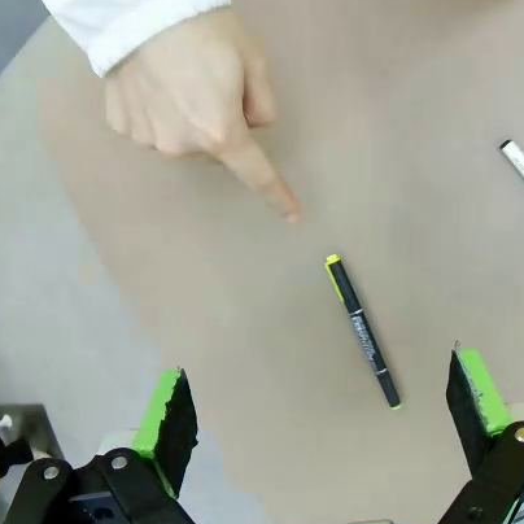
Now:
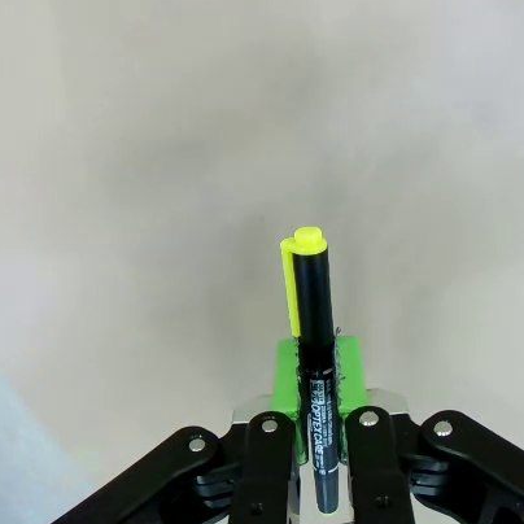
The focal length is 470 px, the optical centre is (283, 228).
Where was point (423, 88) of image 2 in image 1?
[386, 175]
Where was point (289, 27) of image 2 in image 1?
[318, 159]
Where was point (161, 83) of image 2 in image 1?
[263, 195]
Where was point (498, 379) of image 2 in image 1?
[476, 334]
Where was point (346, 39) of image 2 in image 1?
[345, 159]
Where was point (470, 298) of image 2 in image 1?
[441, 282]
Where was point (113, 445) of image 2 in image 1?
[247, 419]
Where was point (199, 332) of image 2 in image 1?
[296, 326]
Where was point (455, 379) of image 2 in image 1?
[448, 336]
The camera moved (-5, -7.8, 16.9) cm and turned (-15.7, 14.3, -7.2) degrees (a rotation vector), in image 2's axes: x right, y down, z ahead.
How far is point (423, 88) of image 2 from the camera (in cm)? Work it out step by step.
Match in image 1: (386, 175)
Lens distortion: too large to triangulate
Depth by eye ≈ 16.6 cm
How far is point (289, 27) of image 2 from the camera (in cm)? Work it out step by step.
Match in image 1: (318, 159)
Lens distortion: too large to triangulate
Depth by eye ≈ 16.3 cm
